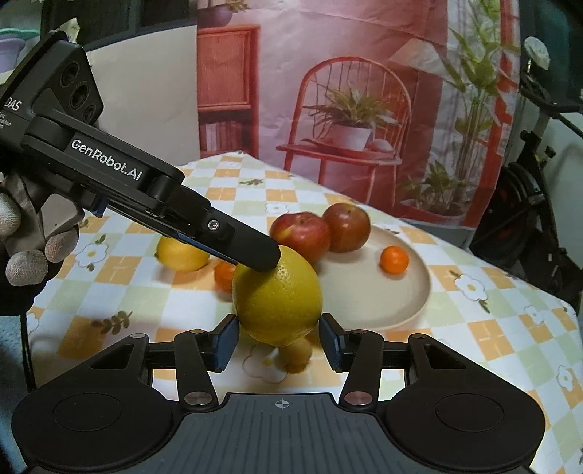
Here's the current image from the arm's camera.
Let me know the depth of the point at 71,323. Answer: Around 8.8 in.
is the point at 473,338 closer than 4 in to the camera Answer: No.
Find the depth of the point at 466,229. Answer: Around 41.1 in.
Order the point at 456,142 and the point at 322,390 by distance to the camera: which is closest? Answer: The point at 322,390.
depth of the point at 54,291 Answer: Around 10.0 in.
